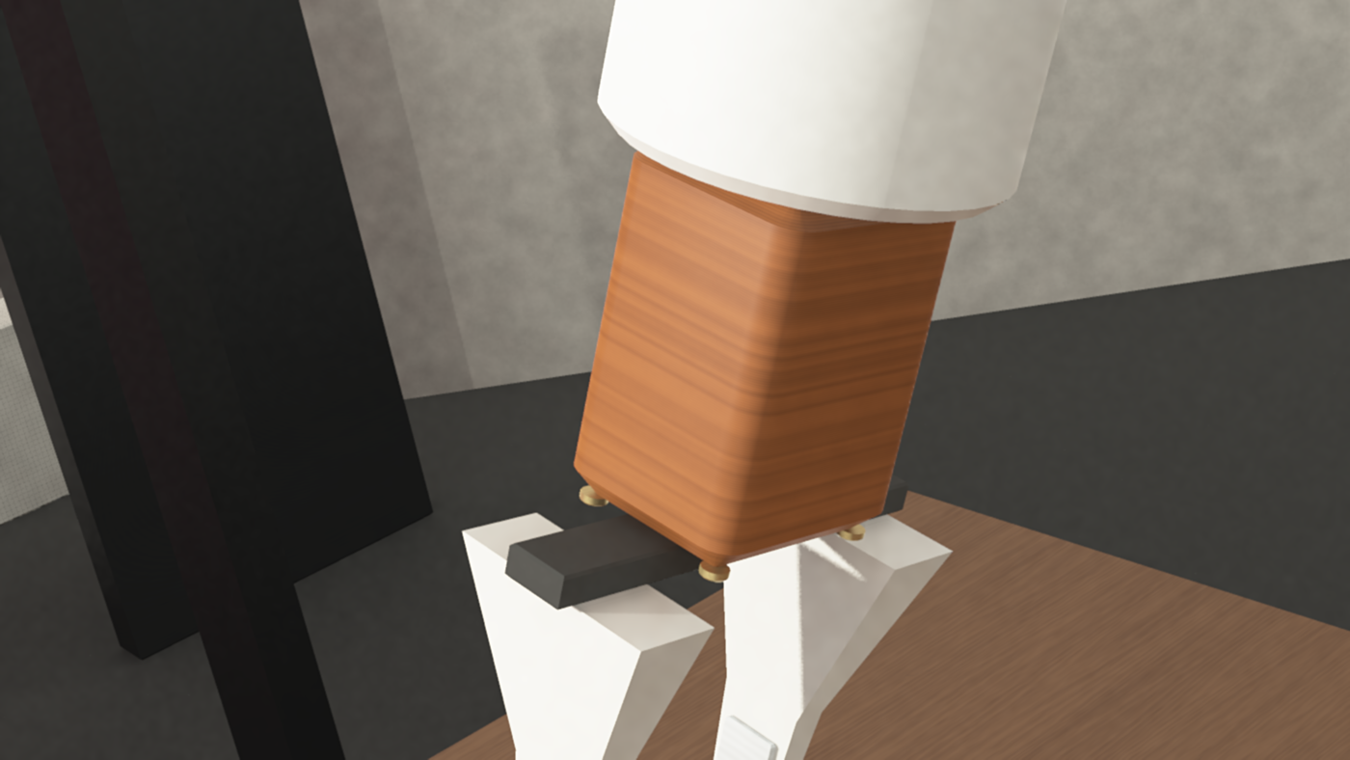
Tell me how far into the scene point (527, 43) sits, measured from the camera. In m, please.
Roughly 3.39 m from the viewpoint.
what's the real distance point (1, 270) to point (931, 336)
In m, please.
About 1.47 m apart.
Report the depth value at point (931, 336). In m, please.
About 3.47 m from the camera.
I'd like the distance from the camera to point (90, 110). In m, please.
It's about 1.56 m away.
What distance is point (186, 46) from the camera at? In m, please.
Close to 2.82 m.
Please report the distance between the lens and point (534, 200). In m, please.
Somewhere near 3.50 m.
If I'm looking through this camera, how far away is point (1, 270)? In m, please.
Point (1, 270) sits about 2.76 m away.
